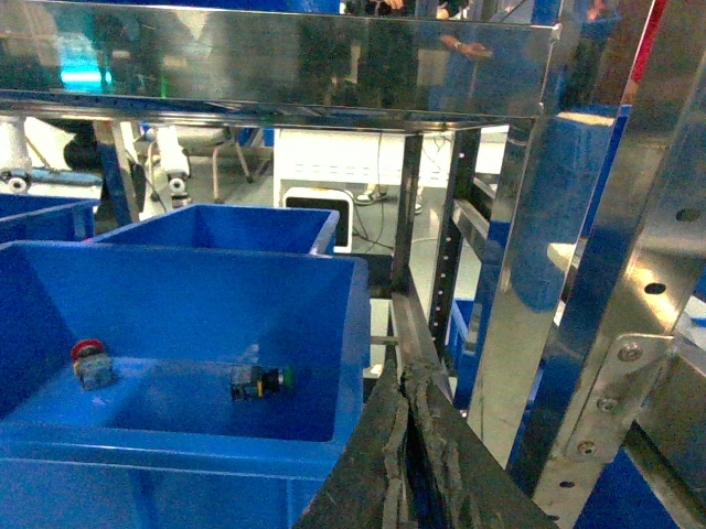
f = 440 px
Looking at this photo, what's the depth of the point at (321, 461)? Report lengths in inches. ~9.5 inches
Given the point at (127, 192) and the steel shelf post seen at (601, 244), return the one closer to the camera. the steel shelf post seen at (601, 244)
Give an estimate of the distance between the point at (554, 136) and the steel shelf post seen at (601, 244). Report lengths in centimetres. ~12.3 centimetres
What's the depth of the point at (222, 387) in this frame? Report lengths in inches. ~22.6 inches
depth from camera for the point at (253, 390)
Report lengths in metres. ~0.540 metres
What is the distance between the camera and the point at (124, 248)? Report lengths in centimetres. ~57.7 centimetres
